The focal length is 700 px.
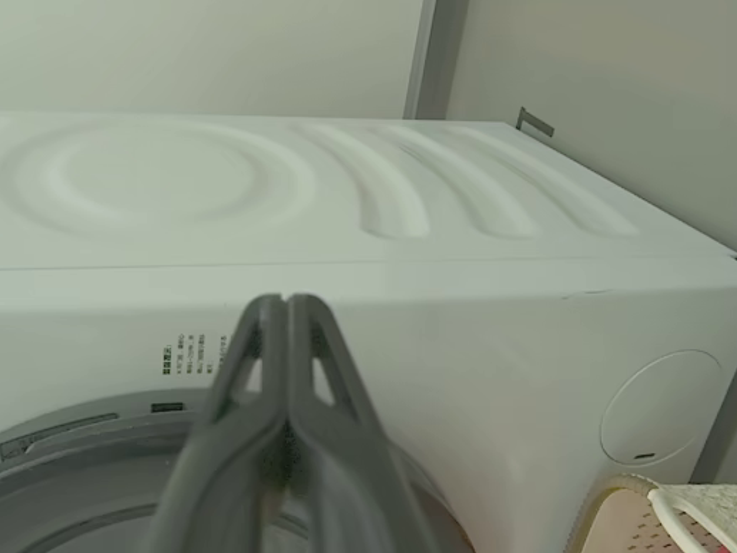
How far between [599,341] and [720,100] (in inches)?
11.42

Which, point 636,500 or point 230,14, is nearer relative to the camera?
point 636,500

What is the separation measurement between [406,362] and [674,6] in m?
0.45

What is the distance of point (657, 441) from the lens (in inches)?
20.49

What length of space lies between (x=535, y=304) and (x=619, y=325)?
6.3 cm

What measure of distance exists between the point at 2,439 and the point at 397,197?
0.33 meters

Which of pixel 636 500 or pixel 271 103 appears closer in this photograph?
pixel 636 500

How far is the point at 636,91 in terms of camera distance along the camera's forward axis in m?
0.72

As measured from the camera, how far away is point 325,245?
1.496ft

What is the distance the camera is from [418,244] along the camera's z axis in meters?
0.48

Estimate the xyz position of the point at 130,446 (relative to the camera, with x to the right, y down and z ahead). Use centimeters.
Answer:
(-13.3, 9.5, 37.3)

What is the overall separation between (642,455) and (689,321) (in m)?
0.11

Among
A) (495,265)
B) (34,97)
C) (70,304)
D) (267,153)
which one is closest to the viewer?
(70,304)

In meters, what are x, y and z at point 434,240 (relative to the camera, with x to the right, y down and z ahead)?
(0.042, -0.026, 0.488)

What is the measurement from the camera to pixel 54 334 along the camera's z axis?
0.37m

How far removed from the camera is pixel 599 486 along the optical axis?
1.739ft

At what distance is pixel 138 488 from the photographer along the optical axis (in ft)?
1.27

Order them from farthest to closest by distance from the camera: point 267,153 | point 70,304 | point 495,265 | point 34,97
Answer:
point 34,97
point 267,153
point 495,265
point 70,304

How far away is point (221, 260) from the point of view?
1.357 ft

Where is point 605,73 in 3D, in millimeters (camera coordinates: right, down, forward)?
(236, -208, 761)

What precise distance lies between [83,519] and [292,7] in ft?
2.27

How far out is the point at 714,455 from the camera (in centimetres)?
56.1

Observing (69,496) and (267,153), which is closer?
(69,496)
